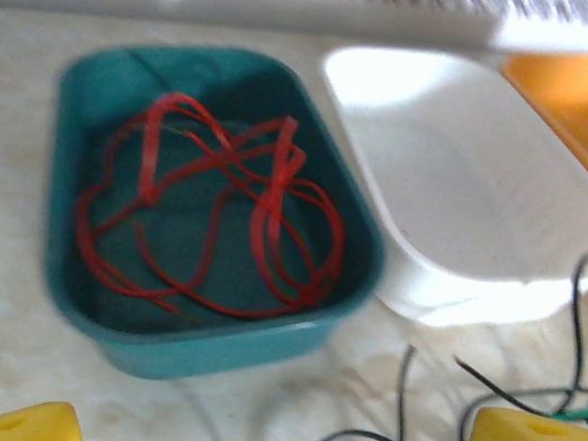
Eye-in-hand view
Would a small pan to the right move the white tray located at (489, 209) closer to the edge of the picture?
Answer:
No
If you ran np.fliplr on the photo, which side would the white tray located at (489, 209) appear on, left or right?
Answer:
Left
